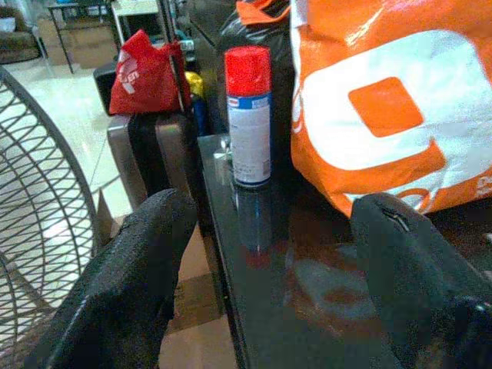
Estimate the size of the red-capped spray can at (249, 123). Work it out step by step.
True span ≈ 18.6 cm
Opposite edges: (246, 46), (253, 187)
Apparent span = √((253 − 246)² + (187 − 46)²) = 141 px
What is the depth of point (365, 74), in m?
0.28
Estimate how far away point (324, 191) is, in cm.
36.7
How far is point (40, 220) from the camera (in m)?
0.26
